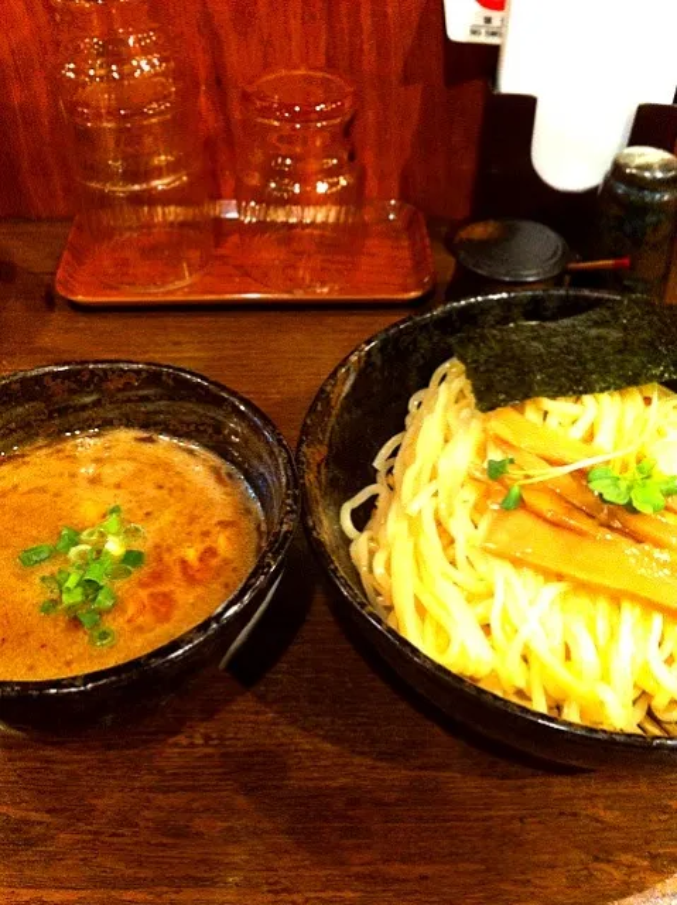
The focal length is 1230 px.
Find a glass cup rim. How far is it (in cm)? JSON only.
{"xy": [293, 101], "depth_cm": 83.7}
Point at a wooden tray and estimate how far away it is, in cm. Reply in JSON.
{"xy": [231, 277], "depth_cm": 85.0}
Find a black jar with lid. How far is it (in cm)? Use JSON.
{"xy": [506, 258], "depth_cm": 78.7}
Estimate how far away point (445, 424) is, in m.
0.680
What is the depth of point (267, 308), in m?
0.834
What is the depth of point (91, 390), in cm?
65.8
